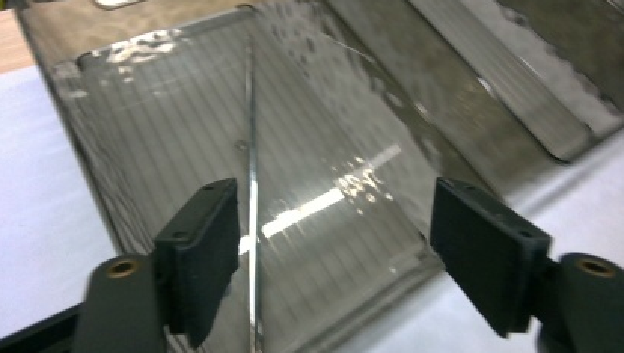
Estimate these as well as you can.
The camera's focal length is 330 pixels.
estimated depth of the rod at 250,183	217 millimeters
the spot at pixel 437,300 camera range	204 millimeters
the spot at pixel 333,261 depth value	204 millimeters
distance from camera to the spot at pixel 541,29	281 millimeters
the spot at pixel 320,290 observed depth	196 millimeters
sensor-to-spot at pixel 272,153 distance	230 millimeters
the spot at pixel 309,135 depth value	241 millimeters
